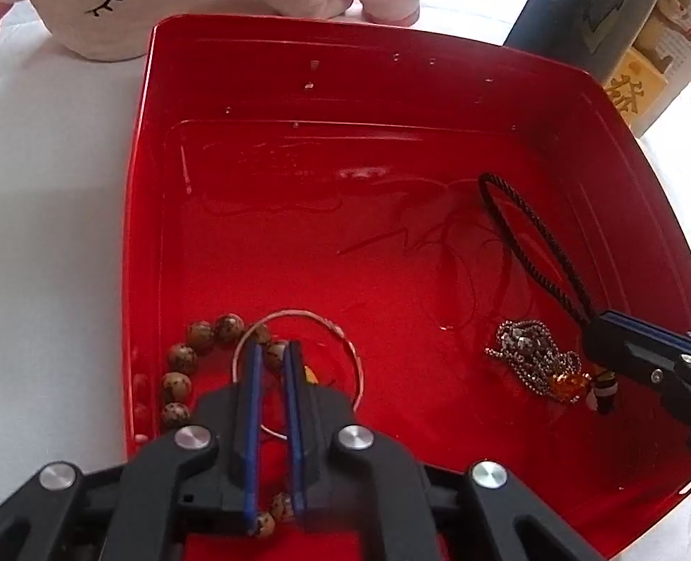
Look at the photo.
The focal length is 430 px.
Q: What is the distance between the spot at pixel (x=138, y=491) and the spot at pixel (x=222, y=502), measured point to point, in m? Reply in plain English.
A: roughly 0.015m
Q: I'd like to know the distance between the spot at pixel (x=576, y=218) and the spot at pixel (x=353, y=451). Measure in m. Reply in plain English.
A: I get 0.235m.
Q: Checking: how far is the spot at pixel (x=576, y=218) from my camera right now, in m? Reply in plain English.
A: Its depth is about 0.248m.
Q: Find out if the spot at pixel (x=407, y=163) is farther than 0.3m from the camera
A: no
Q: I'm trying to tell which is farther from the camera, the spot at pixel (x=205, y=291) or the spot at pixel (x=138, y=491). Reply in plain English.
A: Probably the spot at pixel (x=205, y=291).
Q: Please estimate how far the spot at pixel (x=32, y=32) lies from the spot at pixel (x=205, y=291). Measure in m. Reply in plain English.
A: 0.235m
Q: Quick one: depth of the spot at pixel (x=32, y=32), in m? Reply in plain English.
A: I'd estimate 0.202m.
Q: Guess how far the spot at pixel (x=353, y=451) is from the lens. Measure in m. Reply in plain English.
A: Estimated at 0.079m.
